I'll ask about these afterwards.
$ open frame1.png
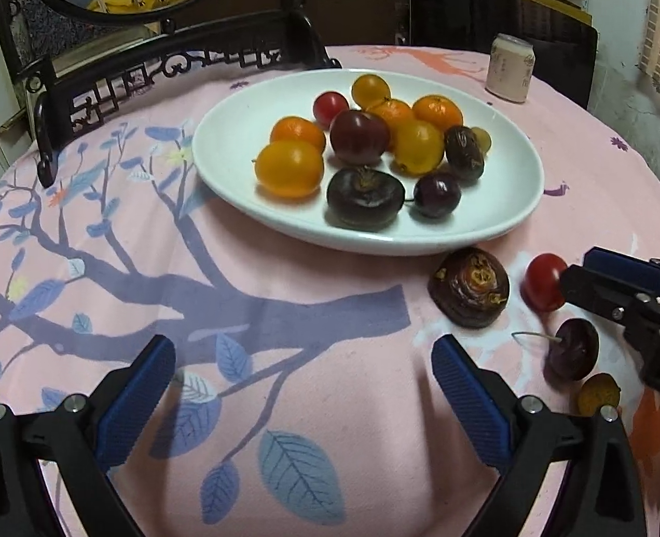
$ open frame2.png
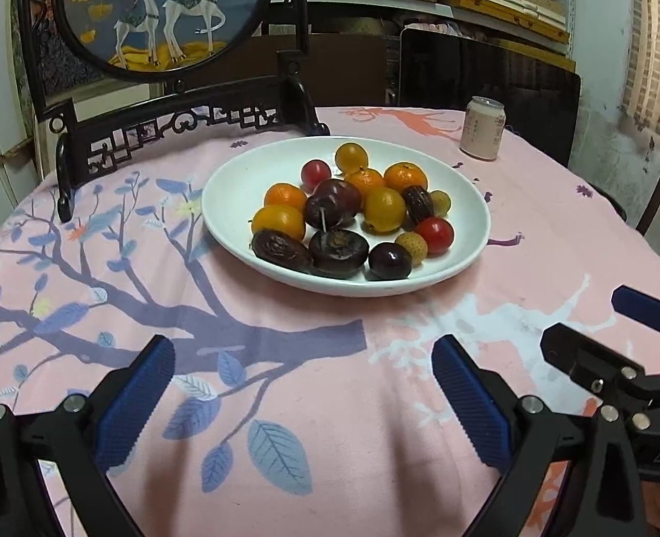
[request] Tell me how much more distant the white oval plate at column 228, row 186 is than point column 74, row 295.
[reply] Close to 8.7 cm.
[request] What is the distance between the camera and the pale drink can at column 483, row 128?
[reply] Roughly 40.7 cm from the viewpoint.
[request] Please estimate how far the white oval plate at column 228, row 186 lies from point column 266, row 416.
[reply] Somewhere around 21.8 cm.
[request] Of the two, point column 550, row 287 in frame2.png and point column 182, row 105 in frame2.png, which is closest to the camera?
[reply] Point column 550, row 287 in frame2.png sits closer.
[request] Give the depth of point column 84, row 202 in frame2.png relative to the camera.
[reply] 31.2 cm from the camera.
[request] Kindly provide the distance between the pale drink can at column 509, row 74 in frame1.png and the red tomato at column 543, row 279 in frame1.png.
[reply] About 34.5 cm apart.
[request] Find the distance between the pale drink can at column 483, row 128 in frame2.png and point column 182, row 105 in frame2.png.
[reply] About 43.6 cm.
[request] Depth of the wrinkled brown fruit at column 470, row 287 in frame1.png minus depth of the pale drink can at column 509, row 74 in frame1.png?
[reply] Something like -18.1 cm.
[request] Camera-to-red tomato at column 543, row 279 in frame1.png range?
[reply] The red tomato at column 543, row 279 in frame1.png sits about 14.0 cm away.
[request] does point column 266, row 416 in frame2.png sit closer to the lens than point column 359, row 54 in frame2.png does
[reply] yep
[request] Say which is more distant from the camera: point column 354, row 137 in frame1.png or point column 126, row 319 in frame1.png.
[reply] My answer is point column 354, row 137 in frame1.png.
